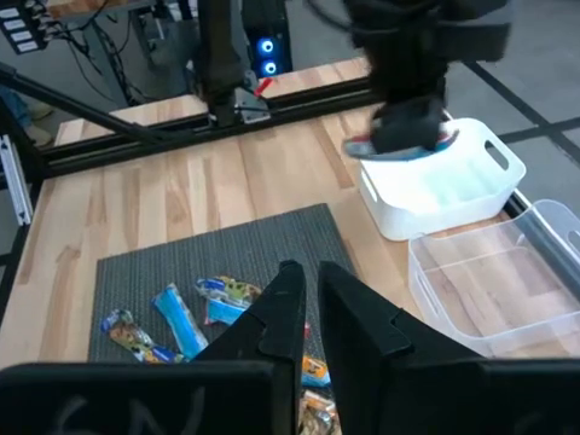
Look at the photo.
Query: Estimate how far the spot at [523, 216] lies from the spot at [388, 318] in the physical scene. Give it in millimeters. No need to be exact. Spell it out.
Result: Four hundred ninety-seven millimetres
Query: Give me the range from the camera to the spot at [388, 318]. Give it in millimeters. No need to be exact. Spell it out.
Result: Seventy-two millimetres
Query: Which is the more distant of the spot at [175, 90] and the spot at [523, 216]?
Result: The spot at [175, 90]
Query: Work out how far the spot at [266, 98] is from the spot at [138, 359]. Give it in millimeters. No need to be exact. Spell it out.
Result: Five hundred sixty-two millimetres
